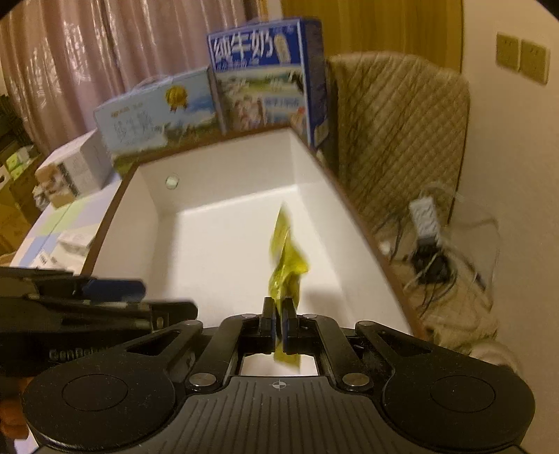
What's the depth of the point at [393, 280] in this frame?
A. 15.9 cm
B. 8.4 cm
A.

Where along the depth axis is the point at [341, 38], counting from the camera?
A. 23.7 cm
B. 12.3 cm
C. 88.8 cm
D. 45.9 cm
D.

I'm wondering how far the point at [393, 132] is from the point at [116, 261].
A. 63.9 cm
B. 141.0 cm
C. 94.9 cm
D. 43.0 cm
A.

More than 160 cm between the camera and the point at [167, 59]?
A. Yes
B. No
B.

